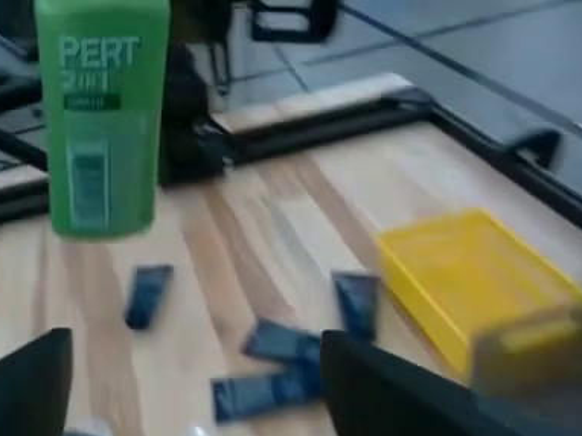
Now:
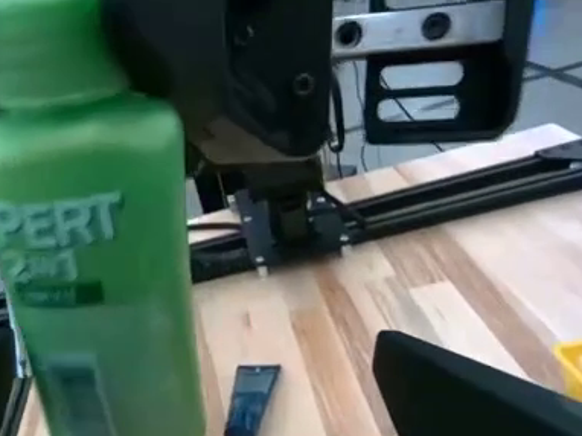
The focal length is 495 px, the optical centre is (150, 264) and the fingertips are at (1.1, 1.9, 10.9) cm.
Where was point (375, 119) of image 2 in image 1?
[256, 25]
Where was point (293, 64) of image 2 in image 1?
out of view
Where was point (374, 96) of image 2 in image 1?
[255, 7]
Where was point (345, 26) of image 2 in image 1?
out of view
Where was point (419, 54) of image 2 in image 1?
out of view
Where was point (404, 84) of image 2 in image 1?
[273, 3]
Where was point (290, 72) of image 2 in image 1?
out of view
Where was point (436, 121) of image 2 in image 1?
[294, 32]
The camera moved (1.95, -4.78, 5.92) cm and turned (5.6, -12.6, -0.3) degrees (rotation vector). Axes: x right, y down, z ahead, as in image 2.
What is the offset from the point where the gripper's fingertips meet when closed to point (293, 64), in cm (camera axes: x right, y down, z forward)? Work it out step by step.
In image 1: out of view, so can't triangulate
Depth by eye ≈ 12.0 cm
Right of the camera = (x - centre x) × depth / focal length = (293 - 150) × 12.0 / 495 = 3.5 cm
Down from the camera = (y - centre y) × depth / focal length = (64 - 264) × 12.0 / 495 = -4.8 cm
Offset = (right, down, depth) - fingertips = (3.5, -4.8, 12.0) - (1.1, 1.9, 10.9) = (2.4, -6.7, 1.1) cm
Would the fingertips close on that exact spot? no
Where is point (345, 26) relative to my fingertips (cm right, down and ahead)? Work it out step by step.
In image 1: out of view, so can't triangulate
Depth by eye ≈ 12.9 cm
Right of the camera = (x - centre x) × depth / focal length = (345 - 150) × 12.9 / 495 = 5.1 cm
Down from the camera = (y - centre y) × depth / focal length = (26 - 264) × 12.9 / 495 = -6.2 cm
Offset = (right, down, depth) - fingertips = (5.1, -6.2, 12.9) - (1.1, 1.9, 10.9) = (4.0, -8.1, 2.0) cm
Would the fingertips close on that exact spot? no
